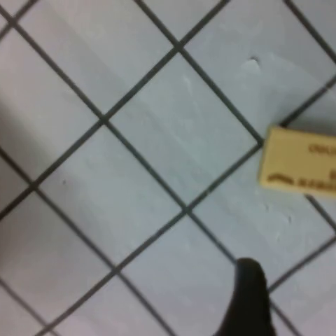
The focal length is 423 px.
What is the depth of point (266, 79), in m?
0.173
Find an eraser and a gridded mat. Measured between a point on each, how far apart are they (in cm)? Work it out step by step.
Eraser: at (308, 162), depth ≈ 17.4 cm
Gridded mat: at (142, 140), depth ≈ 17.8 cm
Gap across the image ≈ 6.9 cm
Depth gap = 17.8 − 17.4 = 0.4 cm
Distance = √(gap across the image² + depth gap²) = √(6.9² + 0.4²) = 6.9 cm
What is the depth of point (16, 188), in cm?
18.3
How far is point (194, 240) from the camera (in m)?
0.184
